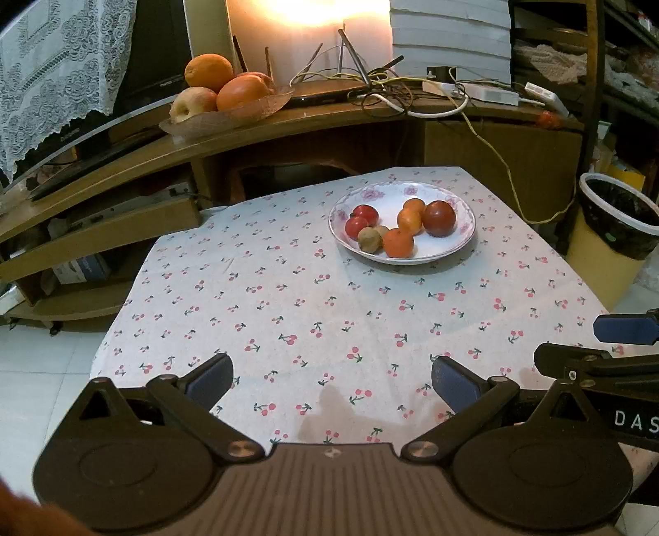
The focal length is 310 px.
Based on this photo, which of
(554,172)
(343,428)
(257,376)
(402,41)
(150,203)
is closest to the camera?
(343,428)

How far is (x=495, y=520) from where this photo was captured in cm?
3.6

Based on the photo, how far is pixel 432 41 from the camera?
1.947ft

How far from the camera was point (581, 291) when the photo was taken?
0.264 m

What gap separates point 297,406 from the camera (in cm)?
23.2

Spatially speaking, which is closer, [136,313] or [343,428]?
[343,428]

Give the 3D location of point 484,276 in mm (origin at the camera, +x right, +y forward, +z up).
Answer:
(167, 308, 11)

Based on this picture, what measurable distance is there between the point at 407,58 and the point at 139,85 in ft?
2.178

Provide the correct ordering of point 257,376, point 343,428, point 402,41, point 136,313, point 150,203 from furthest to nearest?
1. point 402,41
2. point 150,203
3. point 136,313
4. point 257,376
5. point 343,428

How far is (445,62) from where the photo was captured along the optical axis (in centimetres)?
63.4

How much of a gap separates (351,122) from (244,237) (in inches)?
9.81

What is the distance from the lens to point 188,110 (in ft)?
1.249

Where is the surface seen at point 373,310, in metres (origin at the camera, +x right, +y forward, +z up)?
(0.040, 0.297, -0.024)

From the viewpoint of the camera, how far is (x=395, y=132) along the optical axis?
56.3cm

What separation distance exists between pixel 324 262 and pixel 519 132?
0.484m

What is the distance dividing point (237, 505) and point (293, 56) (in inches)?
34.89

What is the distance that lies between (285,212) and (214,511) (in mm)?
445

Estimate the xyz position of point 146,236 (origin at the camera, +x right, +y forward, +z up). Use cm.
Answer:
(-32.7, 46.3, 8.6)

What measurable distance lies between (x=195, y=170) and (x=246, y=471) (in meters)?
0.509

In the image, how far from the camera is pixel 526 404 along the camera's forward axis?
7.7cm

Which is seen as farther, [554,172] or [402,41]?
[402,41]

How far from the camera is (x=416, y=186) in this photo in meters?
0.407

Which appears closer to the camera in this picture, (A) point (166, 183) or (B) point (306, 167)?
(A) point (166, 183)
